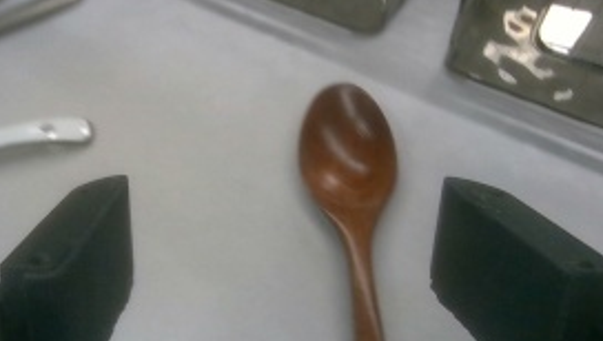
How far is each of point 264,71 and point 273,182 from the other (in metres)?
0.069

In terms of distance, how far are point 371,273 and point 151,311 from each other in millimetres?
88

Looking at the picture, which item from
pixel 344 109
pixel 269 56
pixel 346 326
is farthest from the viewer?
pixel 269 56

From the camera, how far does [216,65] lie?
260 millimetres

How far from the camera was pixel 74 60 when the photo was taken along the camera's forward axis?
26.7 centimetres

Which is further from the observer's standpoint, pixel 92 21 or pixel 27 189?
pixel 92 21

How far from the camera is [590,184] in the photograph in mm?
216

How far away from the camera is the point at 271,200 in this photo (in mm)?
214

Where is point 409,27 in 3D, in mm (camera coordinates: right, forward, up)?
(57, 270, 77)

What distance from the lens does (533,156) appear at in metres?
0.224

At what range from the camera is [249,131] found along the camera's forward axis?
0.772 ft

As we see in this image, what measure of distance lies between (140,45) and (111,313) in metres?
0.221

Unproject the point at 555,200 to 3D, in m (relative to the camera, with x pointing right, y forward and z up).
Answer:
(0.103, 0.212, -0.012)

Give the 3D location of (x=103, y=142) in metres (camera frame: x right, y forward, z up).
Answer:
(-0.101, 0.234, 0.014)

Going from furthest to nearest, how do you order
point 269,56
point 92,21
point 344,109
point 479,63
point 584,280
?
point 92,21 > point 269,56 > point 479,63 > point 344,109 > point 584,280

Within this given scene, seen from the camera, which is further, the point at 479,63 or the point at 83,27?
the point at 83,27

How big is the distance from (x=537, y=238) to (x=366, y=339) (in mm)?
105

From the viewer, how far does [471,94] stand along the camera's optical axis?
0.800ft

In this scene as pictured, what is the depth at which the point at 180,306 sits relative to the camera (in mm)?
189

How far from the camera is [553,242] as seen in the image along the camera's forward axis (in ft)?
0.258

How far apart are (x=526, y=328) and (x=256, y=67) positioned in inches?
8.06

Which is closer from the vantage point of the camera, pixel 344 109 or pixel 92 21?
pixel 344 109

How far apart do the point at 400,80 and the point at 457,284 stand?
0.168 m
